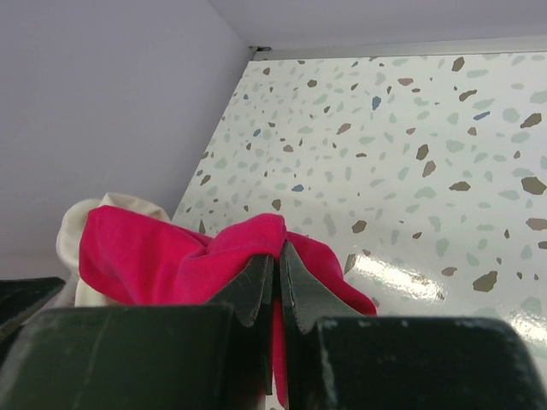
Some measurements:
what depth is the spot at pixel (x=497, y=318) at

295 mm.

So how far away from us is the spot at pixel (x=215, y=311) in this picture?

37 mm.

Could you figure out which of the spot at pixel (x=325, y=242) and the spot at pixel (x=30, y=286) is farther away?

The spot at pixel (x=325, y=242).

Check if the spot at pixel (x=352, y=19) is closer to camera than the spot at pixel (x=213, y=32). True or false?

True.

Say the depth of the spot at pixel (x=65, y=59).

460 mm.

How far apart, point to point, are the spot at pixel (x=65, y=59) and the spot at pixel (x=213, y=32)?

260 mm.

